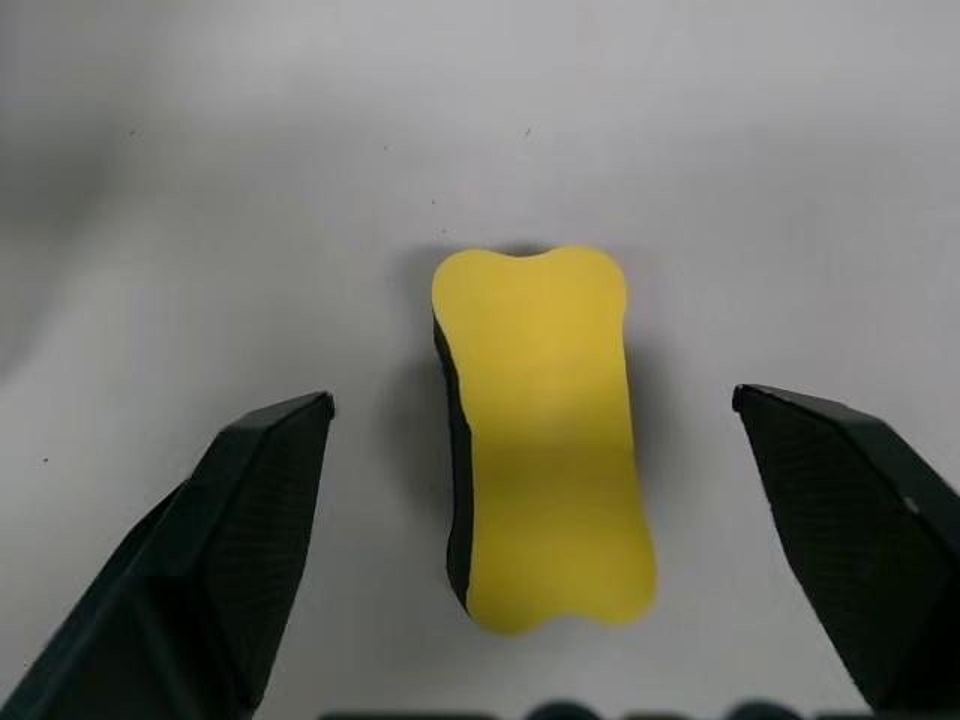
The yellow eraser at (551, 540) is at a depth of 103 mm.
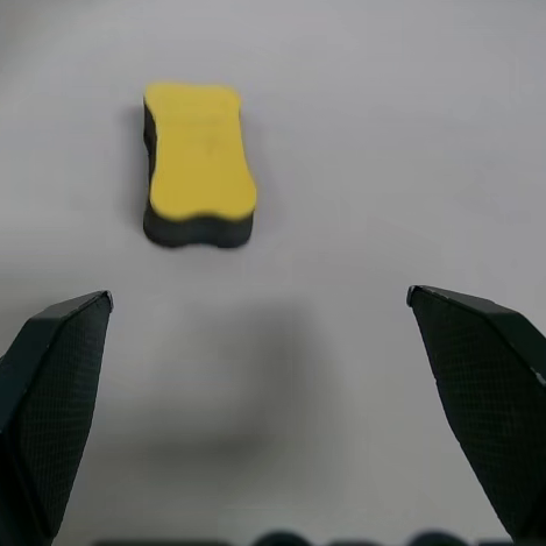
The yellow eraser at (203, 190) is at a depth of 143 mm.
